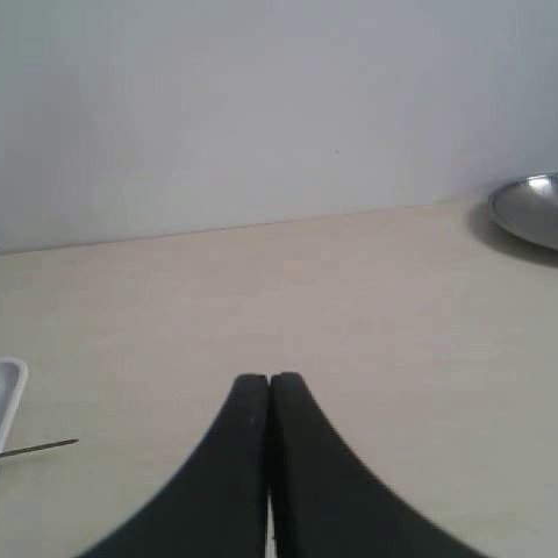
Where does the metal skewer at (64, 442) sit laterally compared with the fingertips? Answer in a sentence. The lateral offset of the metal skewer at (64, 442) from the gripper fingertips is 13.9 cm to the left.
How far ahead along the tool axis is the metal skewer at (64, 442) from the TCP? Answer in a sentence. Counting only the direction the gripper points, the metal skewer at (64, 442) is ahead of the jaw tips by 23.5 cm.
